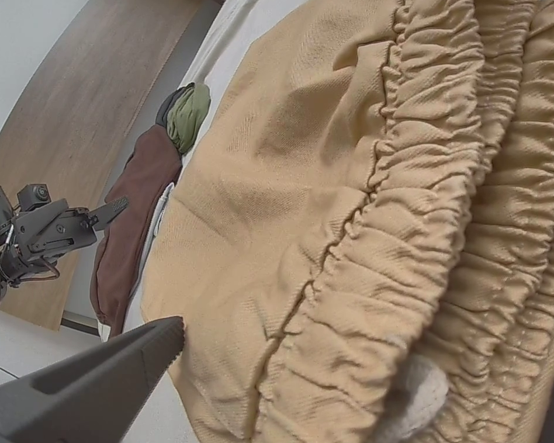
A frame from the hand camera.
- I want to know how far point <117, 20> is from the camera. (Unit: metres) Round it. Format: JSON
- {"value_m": 0.91}
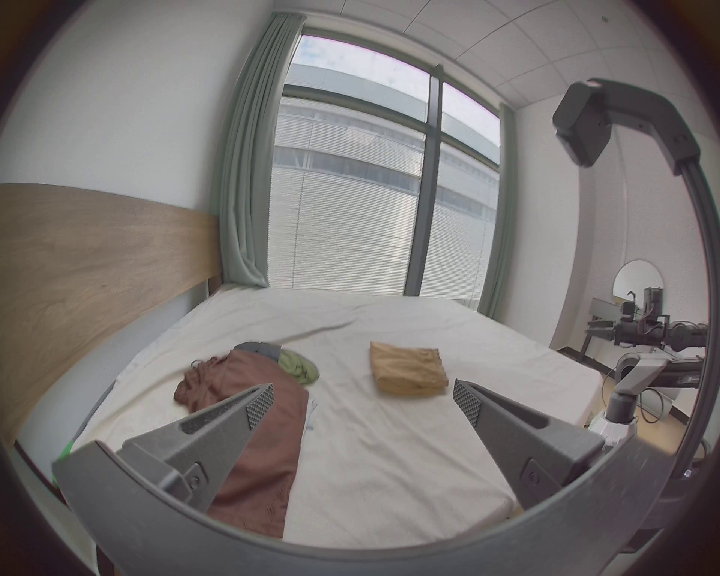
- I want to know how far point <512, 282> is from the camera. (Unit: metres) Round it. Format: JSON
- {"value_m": 1.80}
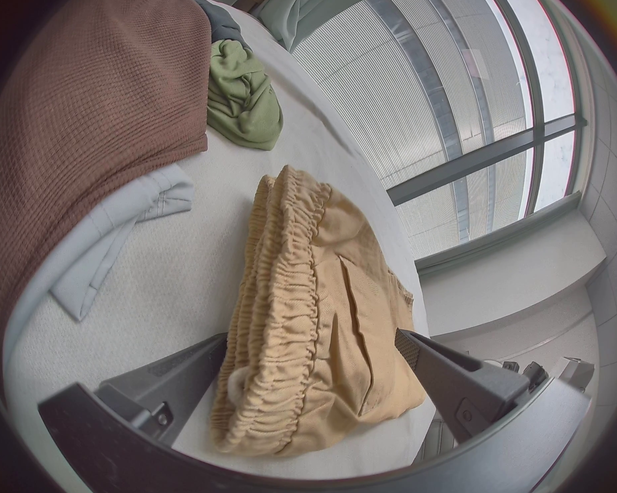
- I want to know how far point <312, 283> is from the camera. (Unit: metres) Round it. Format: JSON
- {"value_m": 0.08}
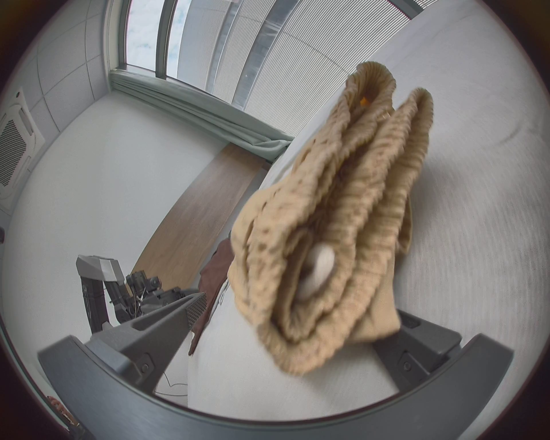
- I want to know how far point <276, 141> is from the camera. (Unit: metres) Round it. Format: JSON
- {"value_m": 1.09}
